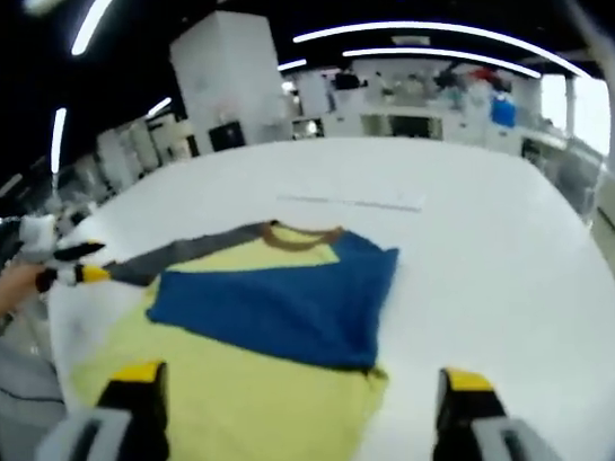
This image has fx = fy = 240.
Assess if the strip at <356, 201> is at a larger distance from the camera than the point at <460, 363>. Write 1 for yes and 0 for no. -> 1
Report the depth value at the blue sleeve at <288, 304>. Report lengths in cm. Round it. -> The depth is 24 cm.
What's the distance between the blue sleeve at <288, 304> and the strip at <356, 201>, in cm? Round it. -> 26 cm
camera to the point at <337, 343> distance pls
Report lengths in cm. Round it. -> Close to 19 cm.
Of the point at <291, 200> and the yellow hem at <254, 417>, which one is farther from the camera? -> The point at <291, 200> is further.
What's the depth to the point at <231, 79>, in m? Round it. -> Close to 2.19 m.
